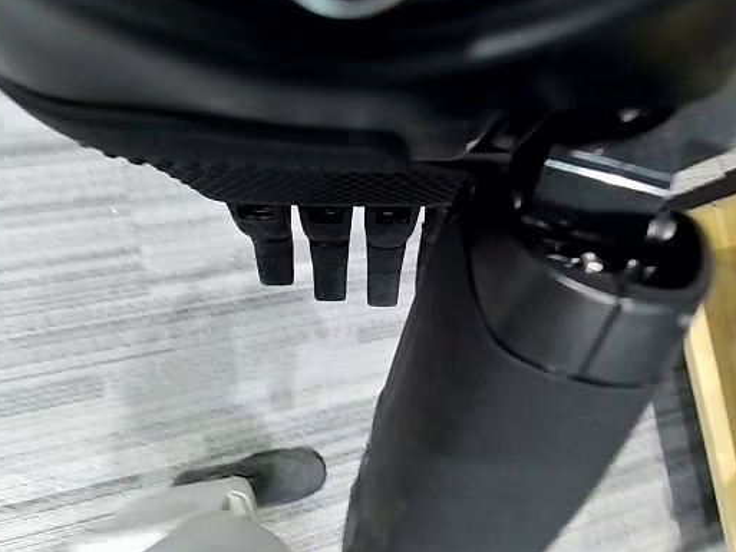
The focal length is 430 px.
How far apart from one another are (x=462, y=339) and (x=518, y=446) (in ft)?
0.068

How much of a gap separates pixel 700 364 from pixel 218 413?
64.4cm

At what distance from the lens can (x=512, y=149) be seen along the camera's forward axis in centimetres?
6.5

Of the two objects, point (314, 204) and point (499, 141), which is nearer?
point (499, 141)

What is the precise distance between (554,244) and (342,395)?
0.538 m

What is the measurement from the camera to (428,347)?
3.04 inches

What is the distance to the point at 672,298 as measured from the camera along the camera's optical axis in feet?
0.197

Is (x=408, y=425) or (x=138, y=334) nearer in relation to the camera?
(x=408, y=425)

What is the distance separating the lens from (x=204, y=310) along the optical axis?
55.2 cm

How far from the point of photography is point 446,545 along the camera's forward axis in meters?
0.088

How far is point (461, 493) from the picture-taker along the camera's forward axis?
0.263 ft

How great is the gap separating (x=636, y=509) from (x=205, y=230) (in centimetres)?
74.9

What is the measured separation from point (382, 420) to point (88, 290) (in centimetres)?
55.8

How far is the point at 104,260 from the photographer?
1.764ft

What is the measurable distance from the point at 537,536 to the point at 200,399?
52.9 centimetres

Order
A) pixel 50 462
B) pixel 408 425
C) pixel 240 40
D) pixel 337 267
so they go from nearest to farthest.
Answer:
pixel 240 40
pixel 408 425
pixel 337 267
pixel 50 462

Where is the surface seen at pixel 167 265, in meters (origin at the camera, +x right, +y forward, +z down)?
(-0.253, 0.550, -0.012)

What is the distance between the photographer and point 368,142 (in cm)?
6.1

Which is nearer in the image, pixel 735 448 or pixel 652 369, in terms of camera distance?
pixel 652 369

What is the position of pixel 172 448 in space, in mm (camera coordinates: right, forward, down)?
(-239, 529, 211)

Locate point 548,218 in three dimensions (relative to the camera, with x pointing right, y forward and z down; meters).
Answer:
(0.027, 0.066, -0.009)

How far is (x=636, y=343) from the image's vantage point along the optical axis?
0.061 meters

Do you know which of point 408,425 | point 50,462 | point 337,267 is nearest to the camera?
point 408,425
